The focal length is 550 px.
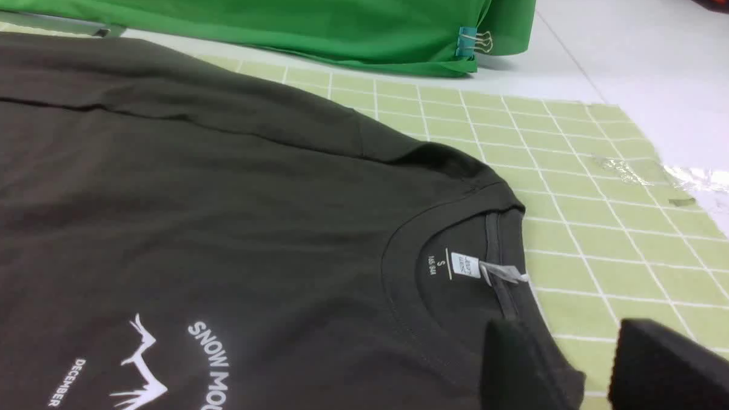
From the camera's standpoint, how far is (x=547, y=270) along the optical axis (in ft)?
1.25

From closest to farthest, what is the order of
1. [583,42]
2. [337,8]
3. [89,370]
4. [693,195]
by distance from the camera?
[89,370]
[693,195]
[337,8]
[583,42]

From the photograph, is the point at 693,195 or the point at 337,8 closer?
the point at 693,195

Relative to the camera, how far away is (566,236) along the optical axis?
417 mm

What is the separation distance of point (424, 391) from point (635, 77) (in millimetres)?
626

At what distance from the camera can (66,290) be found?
30.7cm

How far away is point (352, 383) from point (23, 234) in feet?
0.72

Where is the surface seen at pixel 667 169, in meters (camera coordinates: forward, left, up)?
(0.530, -0.293, 0.034)

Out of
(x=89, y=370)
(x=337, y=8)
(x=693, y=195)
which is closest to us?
(x=89, y=370)

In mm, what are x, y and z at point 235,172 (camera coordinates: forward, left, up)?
(423, 99, 25)

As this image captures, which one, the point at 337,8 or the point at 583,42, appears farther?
the point at 583,42

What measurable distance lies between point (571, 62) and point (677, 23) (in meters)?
0.44

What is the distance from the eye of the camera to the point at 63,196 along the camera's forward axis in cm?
36.5

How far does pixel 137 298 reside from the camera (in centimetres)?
31.0

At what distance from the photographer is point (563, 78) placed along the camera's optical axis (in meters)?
0.70

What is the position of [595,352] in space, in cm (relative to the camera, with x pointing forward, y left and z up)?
(32.3, -13.7, -8.7)

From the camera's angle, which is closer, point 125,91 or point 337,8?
point 125,91

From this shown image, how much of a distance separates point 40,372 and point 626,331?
10.47 inches

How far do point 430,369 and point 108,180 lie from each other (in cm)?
25.5

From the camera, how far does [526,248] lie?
39.8 cm

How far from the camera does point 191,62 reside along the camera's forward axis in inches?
21.22

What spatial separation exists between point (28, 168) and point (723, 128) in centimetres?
70.1

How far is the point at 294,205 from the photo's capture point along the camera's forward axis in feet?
1.31
